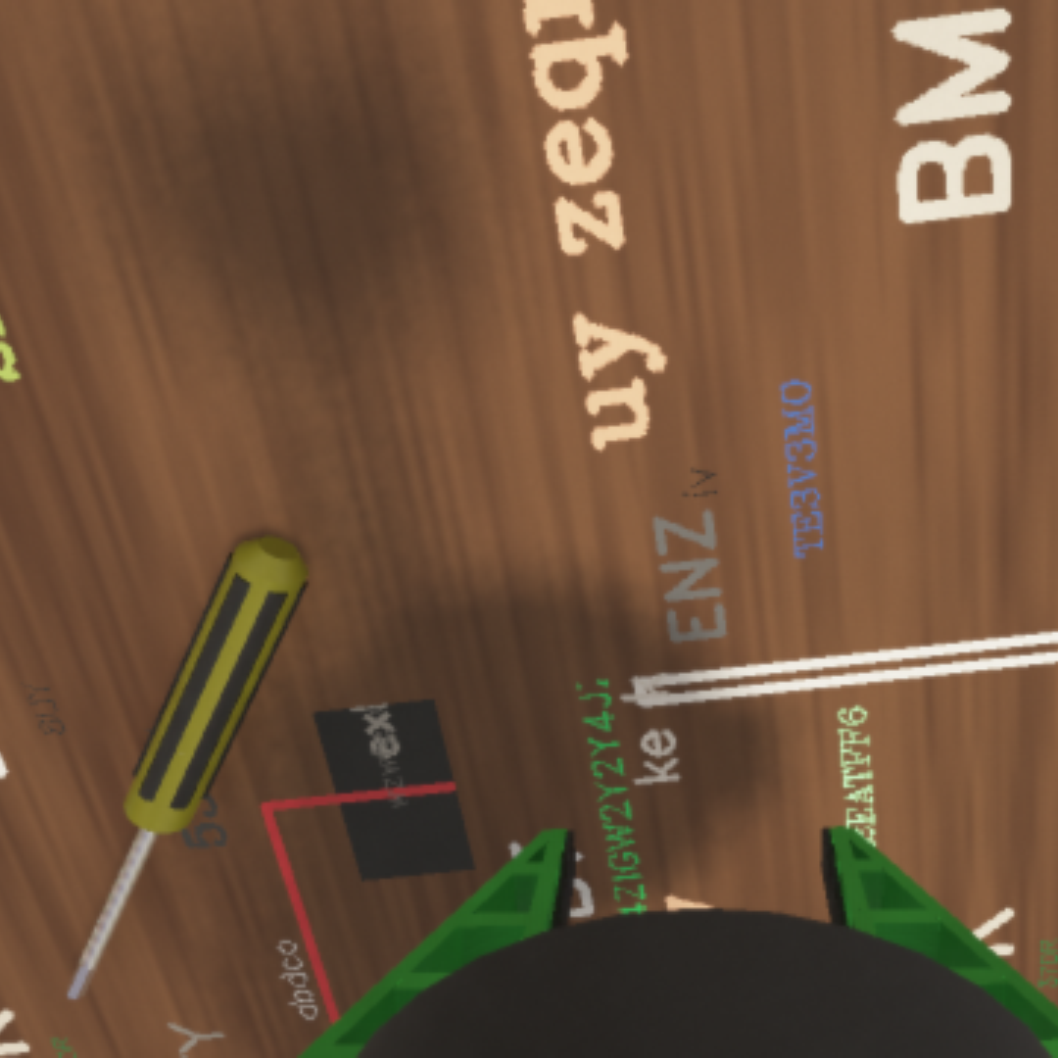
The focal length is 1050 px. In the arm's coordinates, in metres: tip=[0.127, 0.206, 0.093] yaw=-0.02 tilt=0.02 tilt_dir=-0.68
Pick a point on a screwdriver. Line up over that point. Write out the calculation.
Screwdriver: pixel (204, 712)
Going straight down, the gripper lands at: (693, 699)
Error right in the image: about -0.090 m
Error up in the image: about 0.007 m
Image right, in the arm's axes = (cos(yaw), sin(yaw)) = (cos(-0.02), sin(-0.02)) = (1.000, -0.020)
Image up, in the arm's axes = (-sin(yaw), cos(yaw)) = (0.020, 1.000)
Move = error right * image right + error up * image up = -0.090 * (1.000, -0.020) + 0.007 * (0.020, 1.000) = (-0.090, 0.009) m
New position = tip + move = (0.127, 0.206) + (-0.090, 0.009) = (0.037, 0.215) m
Length of the move = sqrt((-0.090)^2 + 0.009^2) = 0.090 m
Lined up already (within 0.02 m)? 0.090 >= 0.02, so no
